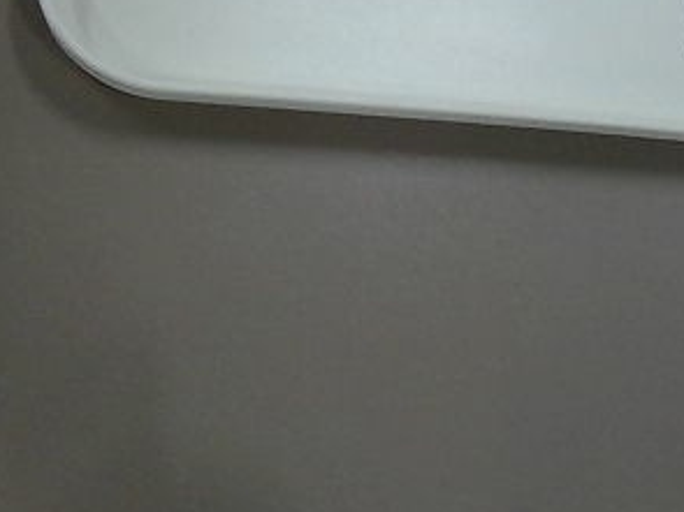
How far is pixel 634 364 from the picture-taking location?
336 millimetres

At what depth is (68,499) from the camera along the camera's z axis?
28.6 cm

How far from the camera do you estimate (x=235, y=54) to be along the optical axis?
1.088 feet

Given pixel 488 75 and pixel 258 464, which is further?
pixel 488 75

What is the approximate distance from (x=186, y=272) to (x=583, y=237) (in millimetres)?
126

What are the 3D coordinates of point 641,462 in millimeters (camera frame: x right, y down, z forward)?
(89, 61, 327)

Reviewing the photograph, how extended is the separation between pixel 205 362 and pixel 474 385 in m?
0.08

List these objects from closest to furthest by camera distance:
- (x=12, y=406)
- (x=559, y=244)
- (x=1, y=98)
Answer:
(x=12, y=406), (x=1, y=98), (x=559, y=244)

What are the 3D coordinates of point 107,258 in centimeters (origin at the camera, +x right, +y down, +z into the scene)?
(-6.6, 0.0, 30.6)

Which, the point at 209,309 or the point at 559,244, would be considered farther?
the point at 559,244

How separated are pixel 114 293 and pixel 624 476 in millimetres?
158

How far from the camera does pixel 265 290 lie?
1.032 feet

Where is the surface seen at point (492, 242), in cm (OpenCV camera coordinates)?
(4.7, -0.4, 33.6)

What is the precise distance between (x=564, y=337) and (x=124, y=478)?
13.6 centimetres

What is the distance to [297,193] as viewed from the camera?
325mm

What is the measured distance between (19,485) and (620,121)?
0.714 ft

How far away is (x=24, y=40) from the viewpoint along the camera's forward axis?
1.045 feet

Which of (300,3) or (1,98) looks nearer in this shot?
(1,98)

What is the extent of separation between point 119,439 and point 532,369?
0.400 ft

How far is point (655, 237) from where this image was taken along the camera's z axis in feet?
1.15

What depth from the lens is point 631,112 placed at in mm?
362

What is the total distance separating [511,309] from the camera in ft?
1.09

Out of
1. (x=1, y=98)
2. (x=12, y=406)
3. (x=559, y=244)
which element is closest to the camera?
(x=12, y=406)
